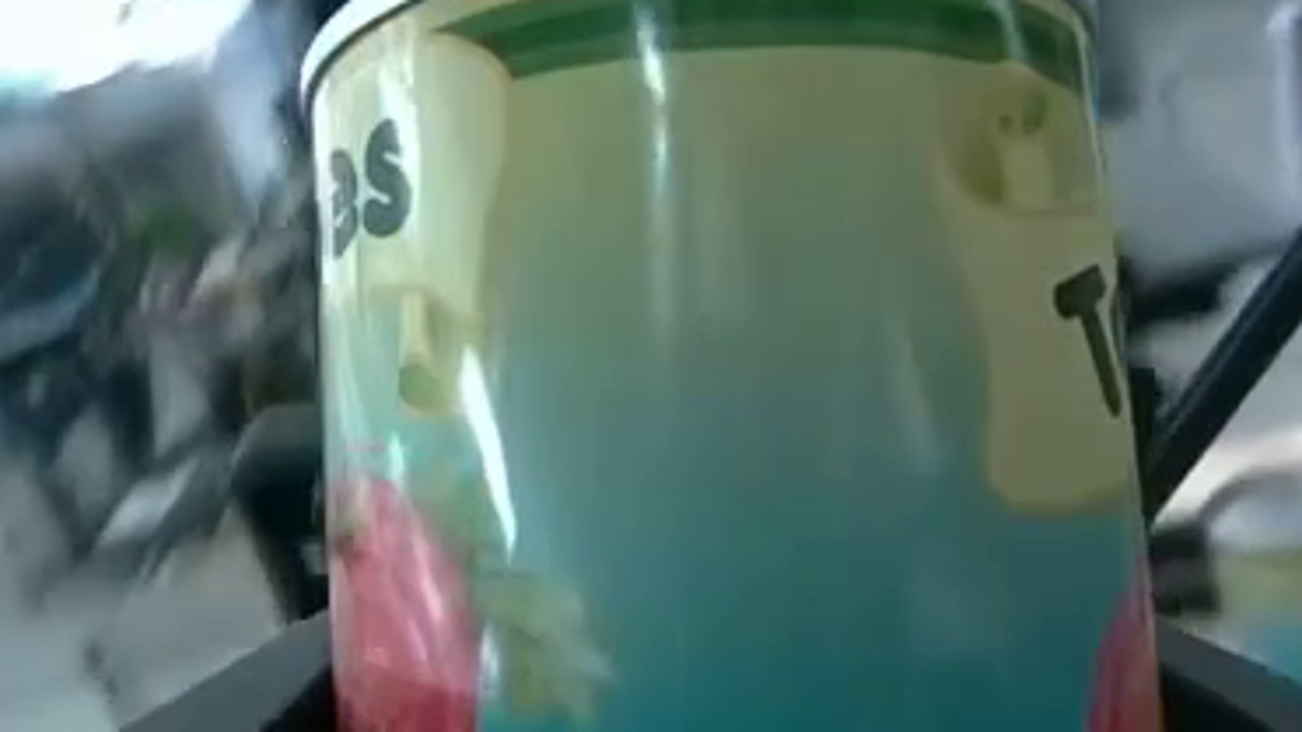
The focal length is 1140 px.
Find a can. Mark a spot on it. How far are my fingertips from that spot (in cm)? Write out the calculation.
Where the fingertips would meet: at (738, 646), depth ≈ 11.0 cm
Can: at (726, 474), depth ≈ 7.0 cm
Ahead = object depth - fingertip depth = 7.0 - 11.0 = -4.0 cm
Right of the fingertips ≈ -0.4 cm
Down from the fingertips ≈ -1.7 cm
Straight-line distance = √(ahead² + right² + down²) = √((-4.0)² + (-0.4)² + (-1.7)²) = 4.4 cm
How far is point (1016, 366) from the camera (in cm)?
7.5
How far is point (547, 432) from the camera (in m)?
0.072
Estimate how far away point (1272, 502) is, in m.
0.486
